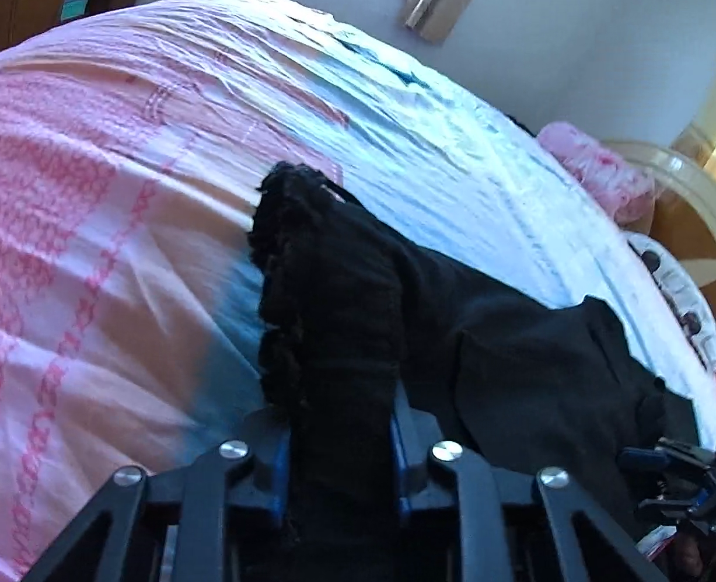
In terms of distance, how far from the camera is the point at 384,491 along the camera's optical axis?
0.09 metres

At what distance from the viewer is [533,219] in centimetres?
43.5

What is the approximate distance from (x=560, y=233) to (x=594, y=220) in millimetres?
466

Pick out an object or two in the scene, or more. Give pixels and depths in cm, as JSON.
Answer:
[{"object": "pink pillow", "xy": [598, 168], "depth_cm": 117.4}, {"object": "pants", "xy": [335, 314], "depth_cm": 9.9}]

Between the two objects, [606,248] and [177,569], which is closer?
[177,569]

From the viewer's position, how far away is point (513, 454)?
0.15 m

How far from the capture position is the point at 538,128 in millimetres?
2218

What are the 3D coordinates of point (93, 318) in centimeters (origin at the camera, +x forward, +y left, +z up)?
(9.5, 8.8, -0.9)

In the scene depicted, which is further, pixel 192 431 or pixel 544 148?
pixel 544 148

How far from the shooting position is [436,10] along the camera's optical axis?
5.083 feet

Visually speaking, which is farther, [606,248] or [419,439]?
[606,248]

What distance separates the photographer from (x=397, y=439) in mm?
86

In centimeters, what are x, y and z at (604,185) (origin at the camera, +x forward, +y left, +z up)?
(114.3, -99.9, 42.2)

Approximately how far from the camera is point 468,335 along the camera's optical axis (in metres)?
0.17

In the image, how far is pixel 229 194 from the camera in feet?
0.52

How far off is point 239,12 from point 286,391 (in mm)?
498

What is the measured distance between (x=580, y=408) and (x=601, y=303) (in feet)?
0.51

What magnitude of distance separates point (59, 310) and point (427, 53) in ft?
7.82
